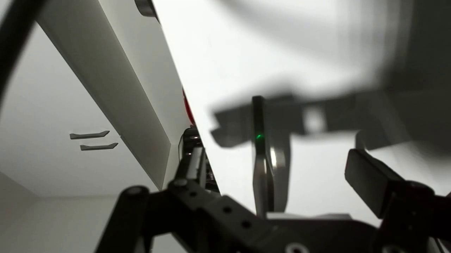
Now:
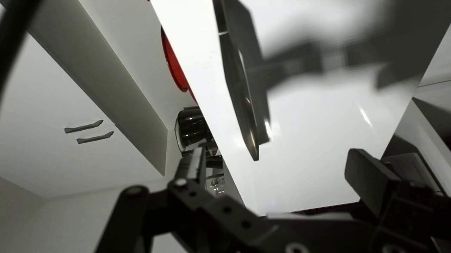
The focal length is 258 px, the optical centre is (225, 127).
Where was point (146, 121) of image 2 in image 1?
[151, 134]
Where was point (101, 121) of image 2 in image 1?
[107, 131]
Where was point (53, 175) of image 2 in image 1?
[51, 176]
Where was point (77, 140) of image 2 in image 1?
[81, 146]
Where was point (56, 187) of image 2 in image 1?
[52, 188]
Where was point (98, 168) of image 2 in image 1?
[96, 175]
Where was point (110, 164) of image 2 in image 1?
[109, 173]
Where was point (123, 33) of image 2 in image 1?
[141, 49]
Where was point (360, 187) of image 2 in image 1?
on the gripper
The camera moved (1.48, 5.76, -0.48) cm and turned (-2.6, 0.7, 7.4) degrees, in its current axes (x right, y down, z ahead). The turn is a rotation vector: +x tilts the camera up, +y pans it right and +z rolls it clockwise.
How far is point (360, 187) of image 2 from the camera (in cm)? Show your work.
Match in image 1: it moves with the camera, so can't triangulate
Depth ~ 14.4 cm
